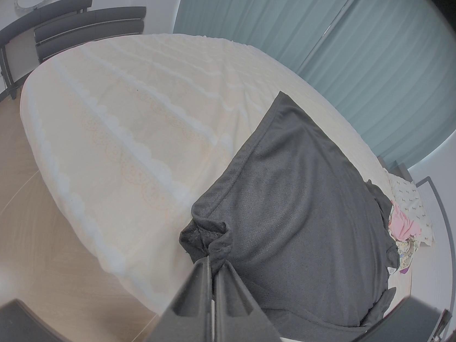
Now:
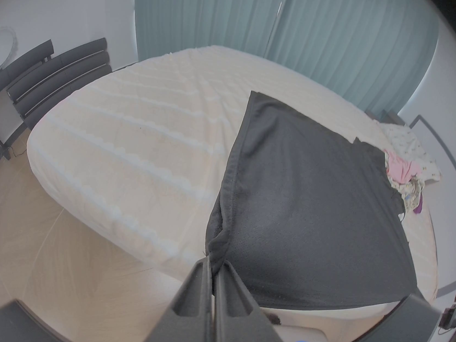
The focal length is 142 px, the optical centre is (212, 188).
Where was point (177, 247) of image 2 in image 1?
[125, 262]
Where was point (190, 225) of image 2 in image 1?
[151, 237]
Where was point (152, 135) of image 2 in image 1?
[147, 101]
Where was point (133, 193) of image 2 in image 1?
[91, 166]
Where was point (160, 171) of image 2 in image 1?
[137, 147]
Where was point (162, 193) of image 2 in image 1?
[128, 177]
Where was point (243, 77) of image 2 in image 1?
[272, 80]
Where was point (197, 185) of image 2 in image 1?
[180, 180]
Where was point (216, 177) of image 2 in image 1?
[211, 177]
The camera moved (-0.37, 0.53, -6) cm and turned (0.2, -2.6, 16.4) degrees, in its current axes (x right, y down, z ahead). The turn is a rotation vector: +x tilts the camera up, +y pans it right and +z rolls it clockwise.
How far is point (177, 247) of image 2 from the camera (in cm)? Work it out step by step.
In image 1: (125, 262)
Lens distortion: too large to triangulate
Depth ~ 15.3 cm
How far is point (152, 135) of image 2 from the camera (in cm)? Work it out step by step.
In image 1: (147, 101)
Lens distortion: too large to triangulate
Depth ~ 22.1 cm
